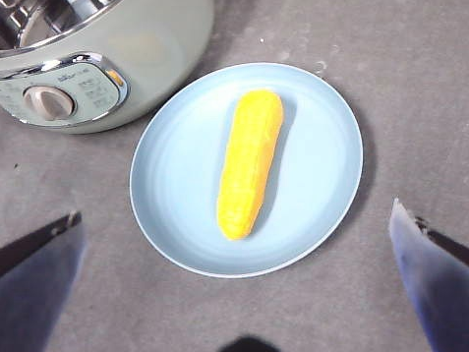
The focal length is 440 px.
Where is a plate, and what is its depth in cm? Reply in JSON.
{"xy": [318, 115], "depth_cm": 38.8}
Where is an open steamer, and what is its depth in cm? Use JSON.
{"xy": [149, 30], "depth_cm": 37.2}
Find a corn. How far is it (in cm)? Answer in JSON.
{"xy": [251, 163], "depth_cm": 34.7}
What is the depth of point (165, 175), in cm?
39.7
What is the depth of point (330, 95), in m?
0.381
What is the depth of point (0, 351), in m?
0.091
